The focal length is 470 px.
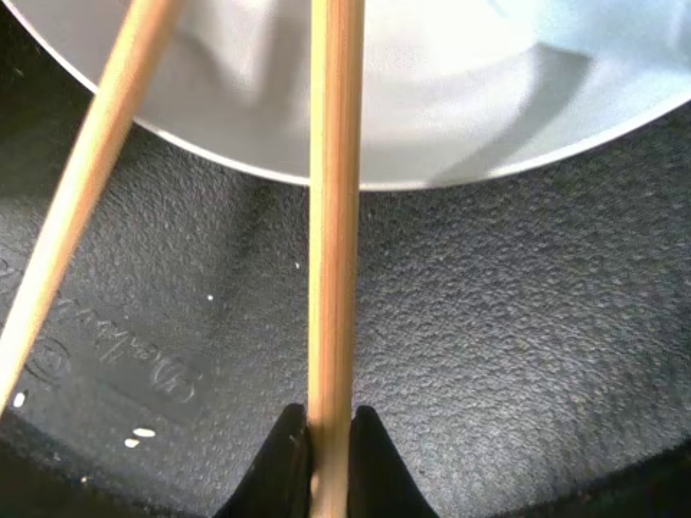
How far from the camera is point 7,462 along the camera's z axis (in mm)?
156

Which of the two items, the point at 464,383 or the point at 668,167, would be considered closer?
the point at 668,167

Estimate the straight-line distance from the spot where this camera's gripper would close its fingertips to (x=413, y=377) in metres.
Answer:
0.041

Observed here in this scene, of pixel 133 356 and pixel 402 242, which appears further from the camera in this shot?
pixel 133 356

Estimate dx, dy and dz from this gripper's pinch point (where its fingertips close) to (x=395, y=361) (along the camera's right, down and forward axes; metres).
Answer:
(0.019, -0.007, 0.032)

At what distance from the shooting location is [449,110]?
101 millimetres

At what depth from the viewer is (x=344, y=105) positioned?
0.068m

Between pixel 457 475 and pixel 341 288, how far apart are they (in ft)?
0.288

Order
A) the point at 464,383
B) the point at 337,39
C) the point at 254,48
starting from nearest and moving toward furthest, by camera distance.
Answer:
the point at 337,39 < the point at 254,48 < the point at 464,383

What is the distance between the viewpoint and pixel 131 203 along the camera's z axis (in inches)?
4.86

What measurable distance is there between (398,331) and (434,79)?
6.2 centimetres

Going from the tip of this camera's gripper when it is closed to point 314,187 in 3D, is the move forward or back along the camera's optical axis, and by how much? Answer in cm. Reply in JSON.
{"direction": "back", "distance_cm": 2.2}

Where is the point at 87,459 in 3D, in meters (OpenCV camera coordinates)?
(-0.088, 0.069, 0.154)

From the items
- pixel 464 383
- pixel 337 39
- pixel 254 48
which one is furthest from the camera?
pixel 464 383

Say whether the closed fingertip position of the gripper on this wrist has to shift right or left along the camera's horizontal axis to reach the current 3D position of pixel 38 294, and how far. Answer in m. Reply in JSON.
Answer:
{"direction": "left", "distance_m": 0.060}

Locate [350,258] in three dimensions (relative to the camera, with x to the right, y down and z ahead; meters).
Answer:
(0.001, 0.000, 0.077)

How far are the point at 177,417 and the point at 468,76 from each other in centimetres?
12.6

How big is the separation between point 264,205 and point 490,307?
6.3 centimetres

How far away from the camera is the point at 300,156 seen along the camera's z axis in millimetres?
98

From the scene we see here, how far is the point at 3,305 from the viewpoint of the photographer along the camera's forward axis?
139mm

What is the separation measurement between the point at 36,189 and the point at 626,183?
151 millimetres

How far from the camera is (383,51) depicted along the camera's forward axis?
101mm

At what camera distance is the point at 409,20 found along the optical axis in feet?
0.325

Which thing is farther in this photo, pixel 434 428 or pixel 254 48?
pixel 434 428

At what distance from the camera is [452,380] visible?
0.127 meters

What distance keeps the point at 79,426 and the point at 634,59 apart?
181mm

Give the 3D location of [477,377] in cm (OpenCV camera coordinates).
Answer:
(3.5, 3.1, 12.5)
